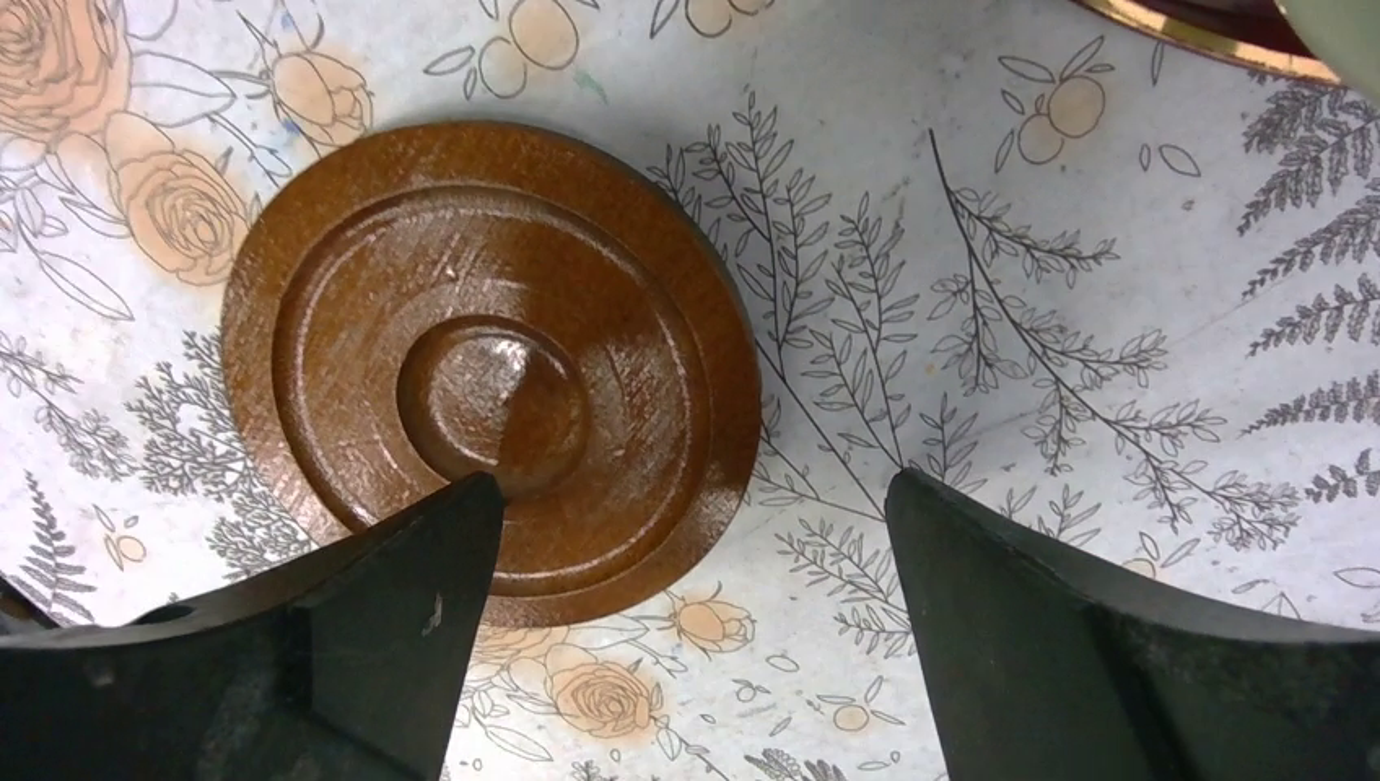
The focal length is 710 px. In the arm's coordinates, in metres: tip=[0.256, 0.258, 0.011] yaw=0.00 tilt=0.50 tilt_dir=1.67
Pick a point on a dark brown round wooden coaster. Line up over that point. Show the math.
Dark brown round wooden coaster: pixel (489, 368)
Going straight down, the gripper lands at: (693, 484)
Gap right in the image ≈ -0.041 m
Gap up in the image ≈ 0.026 m
Image right, in the arm's axes = (cos(yaw), sin(yaw)) = (cos(0.00), sin(0.00)) = (1.000, 0.000)
Image up, in the arm's axes = (-sin(yaw), cos(yaw)) = (0.000, 1.000)
Move = gap right · image right + gap up · image up = -0.041 · (1.000, 0.000) + 0.026 · (0.000, 1.000) = (-0.041, 0.026) m
New position = tip + move = (0.256, 0.258) + (-0.041, 0.026) = (0.215, 0.284) m
Length of the move = √((-0.041)² + 0.026²) = 0.049 m
Lined up to begin with (within 0.02 m)? 0.049 ≥ 0.02, so no
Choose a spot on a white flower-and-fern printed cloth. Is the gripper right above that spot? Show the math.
White flower-and-fern printed cloth: pixel (1008, 326)
Going straight down, the gripper lands at: (693, 484)
Gap right in the image ≈ 0.062 m
Gap up in the image ≈ 0.033 m
Image right, in the arm's axes = (cos(yaw), sin(yaw)) = (cos(0.00), sin(0.00)) = (1.000, 0.000)
Image up, in the arm's axes = (-sin(yaw), cos(yaw)) = (0.000, 1.000)
Move = gap right · image right + gap up · image up = 0.062 · (1.000, 0.000) + 0.033 · (0.000, 1.000) = (0.062, 0.033) m
New position = tip + move = (0.256, 0.258) + (0.062, 0.033) = (0.318, 0.291) m
Length of the move = √(0.062² + 0.033²) = 0.070 m
Lined up (within 0.02 m)? 0.070 ≥ 0.02, so no
